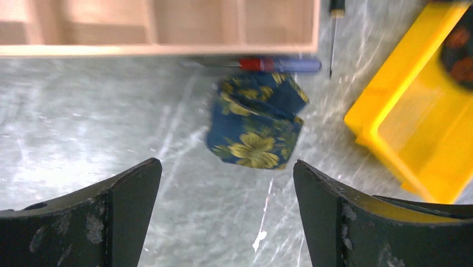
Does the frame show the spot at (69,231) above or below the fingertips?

In the frame, the spot at (69,231) is below the fingertips.

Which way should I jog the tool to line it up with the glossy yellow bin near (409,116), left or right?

I'm going with right.

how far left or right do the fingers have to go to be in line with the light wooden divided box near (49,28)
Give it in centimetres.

15.4 centimetres to the left to line up with the light wooden divided box near (49,28).

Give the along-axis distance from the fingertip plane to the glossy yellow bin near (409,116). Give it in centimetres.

About 18.8 centimetres along the axis.

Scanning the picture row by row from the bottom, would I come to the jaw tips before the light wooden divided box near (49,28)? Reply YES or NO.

YES.

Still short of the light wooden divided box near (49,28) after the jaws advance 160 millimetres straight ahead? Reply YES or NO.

NO

